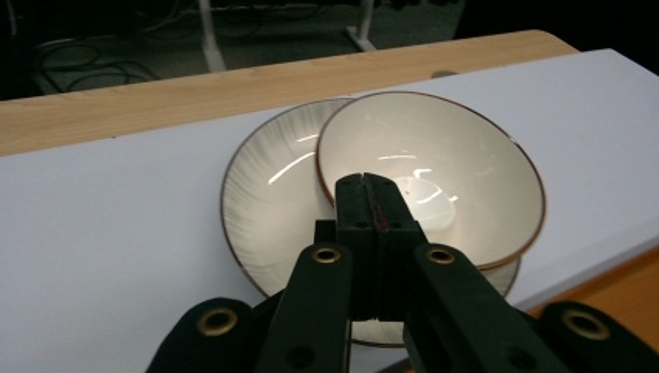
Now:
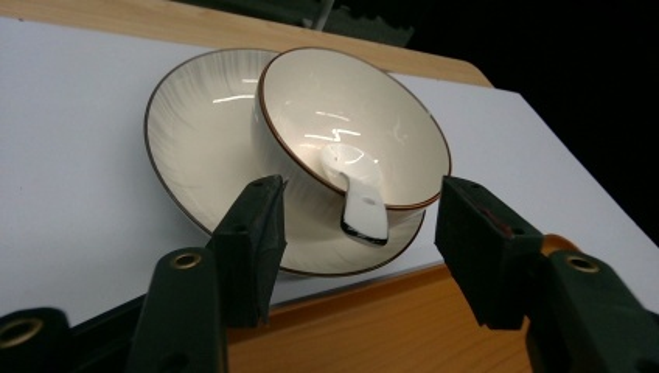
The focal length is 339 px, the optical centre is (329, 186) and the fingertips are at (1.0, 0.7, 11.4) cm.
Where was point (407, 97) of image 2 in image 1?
[482, 122]
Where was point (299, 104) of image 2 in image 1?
[360, 155]
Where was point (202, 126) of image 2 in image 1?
[272, 195]
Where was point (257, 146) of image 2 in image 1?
[323, 205]
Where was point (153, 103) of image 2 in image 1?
[225, 192]
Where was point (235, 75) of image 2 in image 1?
[293, 135]
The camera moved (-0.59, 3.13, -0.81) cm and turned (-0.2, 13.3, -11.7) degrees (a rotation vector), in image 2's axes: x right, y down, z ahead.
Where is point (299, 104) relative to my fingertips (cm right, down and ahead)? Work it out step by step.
Same point in image 1: (360, 155)
Lens distortion: small
With the camera's turn undone = (360, 155) rotated by (0.2, -13.3, 11.7) degrees = (287, 153)
Disparity in y = 153 - 104 = 49 px
Pixels from centre = 153 - 186 = -33 px
Depth = (focal length · move down - pixels from centre · move ahead) / disparity = (339 · 3.13 - (-33) · (-0.81)) / 49 = (1061.07 - 26.73) / 49 = 1034.34 / 49 = 21.1 cm
Right of the camera = (x - centre x) · depth / focal length = (299 - 329) · 21.1 / 339 = -1.9 cm
Down from the camera = (y - centre y) · depth / focal length = (104 - 186) · 21.1 / 339 = -5.1 cm
Offset = (right, down, depth) - fingertips = (-1.9, -5.1, 21.1) - (1.0, 0.7, 11.4) = (-2.9, -5.8, 9.7) cm
Would the fingertips close on that exact spot? no
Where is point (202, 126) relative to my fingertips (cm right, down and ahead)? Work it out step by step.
Same point in image 1: (272, 195)
Lens distortion: small
With the camera's turn undone = (272, 195) rotated by (0.2, -13.3, 11.7) degrees = (186, 173)
Disparity in y = 173 - 126 = 47 px
Pixels from centre = 173 - 186 = -13 px
Depth = (focal length · move down - pixels from centre · move ahead) / disparity = (339 · 3.13 - (-13) · (-0.81)) / 47 = (1061.07 - 10.53) / 47 = 1050.54 / 47 = 22.4 cm
Right of the camera = (x - centre x) · depth / focal length = (202 - 329) · 22.4 / 339 = -8.4 cm
Down from the camera = (y - centre y) · depth / focal length = (126 - 186) · 22.4 / 339 = -4.0 cm
Offset = (right, down, depth) - fingertips = (-8.4, -4.0, 22.4) - (1.0, 0.7, 11.4) = (-9.4, -4.7, 11.0) cm
Would the fingertips close on that exact spot? no
